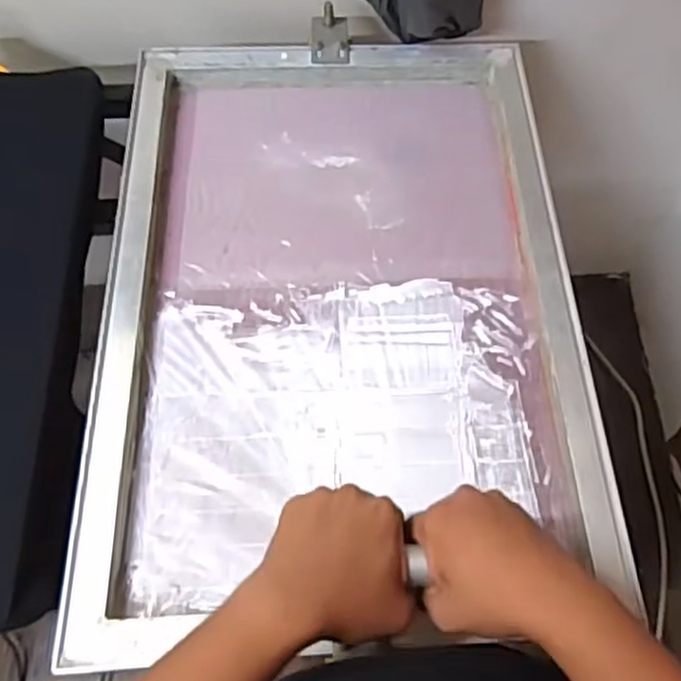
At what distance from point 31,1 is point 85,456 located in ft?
2.226

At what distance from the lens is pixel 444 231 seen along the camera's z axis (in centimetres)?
76.2

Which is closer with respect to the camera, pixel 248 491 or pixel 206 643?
pixel 206 643

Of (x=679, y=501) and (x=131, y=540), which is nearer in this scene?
(x=131, y=540)

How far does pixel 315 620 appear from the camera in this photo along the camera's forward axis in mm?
449

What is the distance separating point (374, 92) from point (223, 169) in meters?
0.207

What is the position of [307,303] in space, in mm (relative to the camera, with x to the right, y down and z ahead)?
(-33, -39, 729)

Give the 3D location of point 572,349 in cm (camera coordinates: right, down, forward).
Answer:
(22.4, 0.7, 67.4)

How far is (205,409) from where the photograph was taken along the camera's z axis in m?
0.684

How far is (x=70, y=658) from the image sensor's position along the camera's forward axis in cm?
56.3

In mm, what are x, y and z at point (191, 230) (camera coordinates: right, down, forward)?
(-160, -120, 766)

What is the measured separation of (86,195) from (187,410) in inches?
12.54

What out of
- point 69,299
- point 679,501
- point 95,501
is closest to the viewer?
point 95,501

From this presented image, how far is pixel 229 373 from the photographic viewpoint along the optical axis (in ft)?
2.295

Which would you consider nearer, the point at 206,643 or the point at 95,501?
the point at 206,643

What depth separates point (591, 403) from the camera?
654mm

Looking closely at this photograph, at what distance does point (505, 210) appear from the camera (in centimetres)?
77.4

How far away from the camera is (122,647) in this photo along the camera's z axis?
0.576 metres

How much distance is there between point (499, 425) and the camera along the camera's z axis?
67.2 centimetres

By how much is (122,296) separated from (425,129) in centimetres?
38.9

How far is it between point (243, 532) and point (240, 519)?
0.038 ft

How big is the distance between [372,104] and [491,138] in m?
0.148

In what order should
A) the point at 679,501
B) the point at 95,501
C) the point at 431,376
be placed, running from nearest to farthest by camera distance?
the point at 95,501 → the point at 431,376 → the point at 679,501
